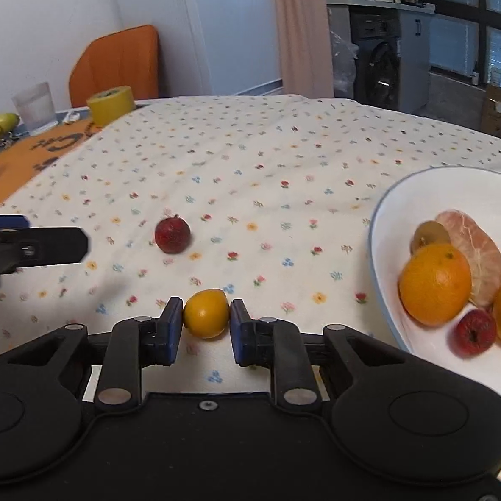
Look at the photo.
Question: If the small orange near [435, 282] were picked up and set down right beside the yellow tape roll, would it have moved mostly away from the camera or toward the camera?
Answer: Away from the camera

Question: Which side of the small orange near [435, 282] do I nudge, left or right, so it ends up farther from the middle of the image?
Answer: Left

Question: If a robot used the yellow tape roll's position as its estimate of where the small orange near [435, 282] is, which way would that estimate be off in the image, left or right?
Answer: Left

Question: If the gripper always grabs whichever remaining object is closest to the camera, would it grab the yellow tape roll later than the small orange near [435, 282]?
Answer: Yes

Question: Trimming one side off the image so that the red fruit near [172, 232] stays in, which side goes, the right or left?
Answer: Right

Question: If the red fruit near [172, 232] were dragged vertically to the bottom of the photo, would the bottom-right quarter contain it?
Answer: No

